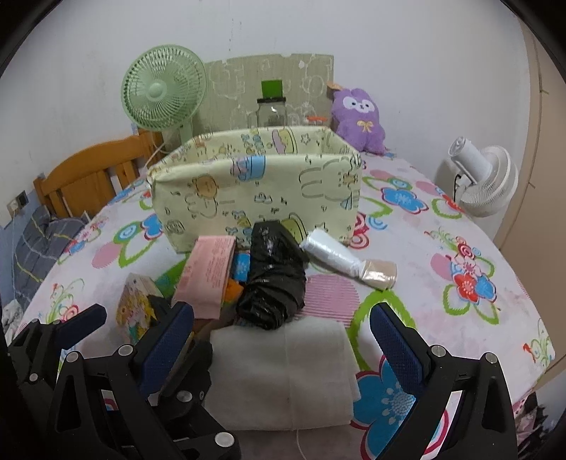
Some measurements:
Which one's nearer, the folded white cloth at 283,368 or the tabletop at 442,318? Format: JSON
Answer: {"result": "folded white cloth"}
closest to cam between the white roll at 336,257 and the spot at pixel 142,211? Format: JSON
Answer: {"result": "white roll at 336,257"}
From where this photo was taken, how far away is the spot at pixel 335,405 (centimeters)? Format: JSON
Answer: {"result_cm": 9.0}
Depth to the pink packet at 209,272, please. Report lengths in centimeters. Format: JSON
Answer: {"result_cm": 16.2}
How far is the fabric bin at 255,184 from me, looking through this camera (centimeters)? Format: JSON
Answer: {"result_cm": 17.4}
Okay, the spot at pixel 375,317 versus the spot at pixel 234,75: which one's closer to the camera? Format: JSON
Answer: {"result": "spot at pixel 375,317"}
which one closer to camera, the spot at pixel 334,425 or the spot at pixel 432,309? Format: JSON
Answer: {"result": "spot at pixel 334,425"}
